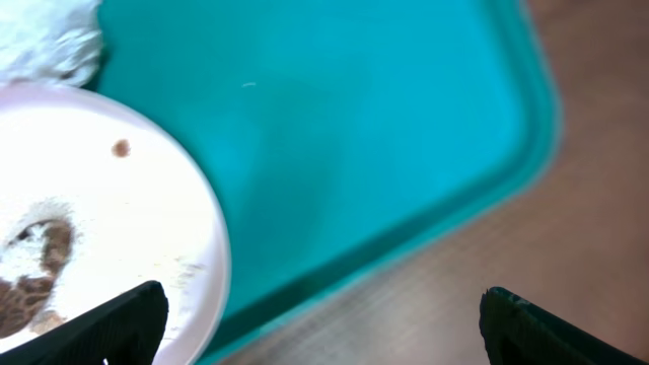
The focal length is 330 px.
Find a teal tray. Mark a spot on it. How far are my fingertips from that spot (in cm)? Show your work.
Where the fingertips would meet: at (322, 300), depth ≈ 9.5 cm
Teal tray: at (359, 113), depth ≈ 20.6 cm
Forward = object depth - fingertip depth = 20.6 - 9.5 = 11.1 cm
Right of the fingertips ≈ 2.2 cm
Down from the fingertips ≈ -7.8 cm
Straight-line distance = sqrt(forward^2 + right^2 + down^2) = sqrt(11.1^2 + 2.2^2 + (-7.8)^2) = 13.7 cm
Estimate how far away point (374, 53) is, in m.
0.204
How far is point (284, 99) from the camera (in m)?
0.198
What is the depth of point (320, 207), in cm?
20.9
